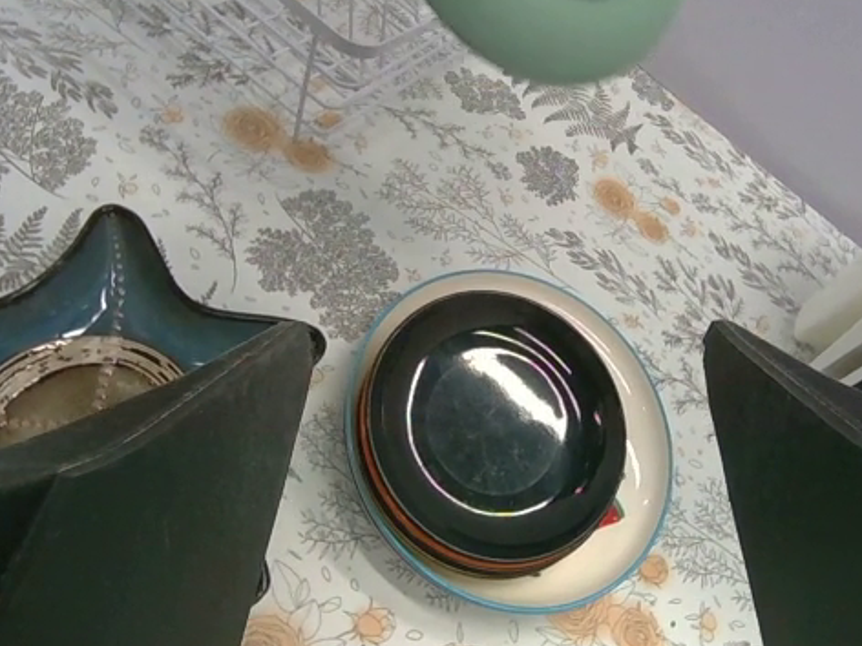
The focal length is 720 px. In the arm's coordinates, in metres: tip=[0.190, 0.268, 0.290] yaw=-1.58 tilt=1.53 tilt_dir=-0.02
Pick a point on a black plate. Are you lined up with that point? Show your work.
Black plate: pixel (497, 416)
Where the gripper would land if lowered straight down: (307, 598)
Gap right in the image ≈ 0.083 m
Gap up in the image ≈ 0.093 m
Image right, in the arm's axes = (cos(yaw), sin(yaw)) = (cos(-1.58), sin(-1.58)) = (-0.009, -1.000)
Image up, in the arm's axes = (-sin(yaw), cos(yaw)) = (1.000, -0.009)
Move = gap right · image right + gap up · image up = 0.083 · (-0.009, -1.000) + 0.093 · (1.000, -0.009) = (0.092, -0.084) m
Goal = tip + move = (0.190, 0.268) + (0.092, -0.084) = (0.282, 0.184) m
Length of the move = √(0.092² + (-0.084)²) = 0.125 m
Lined up (within 0.02 m)? 0.125 ≥ 0.02, so no
